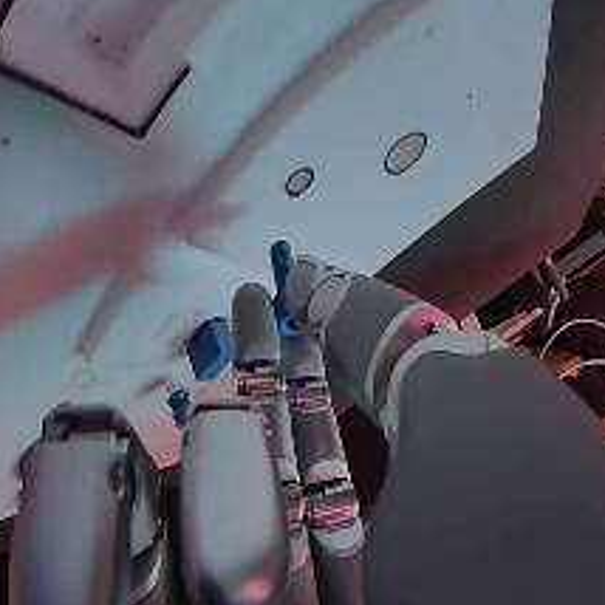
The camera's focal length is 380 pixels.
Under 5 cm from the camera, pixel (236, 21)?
Nope.
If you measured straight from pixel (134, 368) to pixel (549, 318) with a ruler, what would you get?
Looks like 142.4 cm.
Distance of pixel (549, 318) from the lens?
The depth is 121.3 cm.
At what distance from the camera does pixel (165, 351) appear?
20.1 cm or so.
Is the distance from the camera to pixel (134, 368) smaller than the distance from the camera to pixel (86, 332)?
Nope.
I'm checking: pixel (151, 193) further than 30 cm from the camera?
Nope.
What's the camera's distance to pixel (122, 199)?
Pixel (122, 199) sits about 12.1 cm away.
